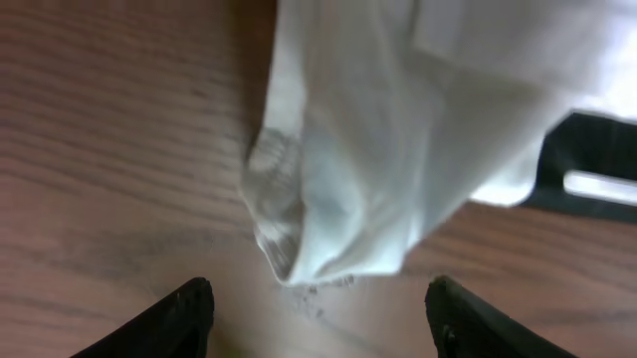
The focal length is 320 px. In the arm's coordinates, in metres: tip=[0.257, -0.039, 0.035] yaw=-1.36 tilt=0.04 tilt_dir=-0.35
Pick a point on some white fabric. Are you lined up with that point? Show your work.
White fabric: pixel (376, 162)
Going straight down, the gripper lands at: (317, 270)
Offset right in the image ≈ 0.016 m
Offset up in the image ≈ 0.036 m
Image right, in the arm's axes = (cos(yaw), sin(yaw)) = (cos(-1.36), sin(-1.36)) = (0.209, -0.978)
Image up, in the arm's axes = (-sin(yaw), cos(yaw)) = (0.978, 0.209)
Move = offset right · image right + offset up · image up = 0.016 · (0.209, -0.978) + 0.036 · (0.978, 0.209) = (0.039, -0.008) m
Goal = tip + move = (0.257, -0.039) + (0.039, -0.008) = (0.296, -0.047) m
Distance to move = √(0.039² + (-0.008)²) = 0.040 m
Lined up (within 0.02 m)? 0.040 ≥ 0.02, so no
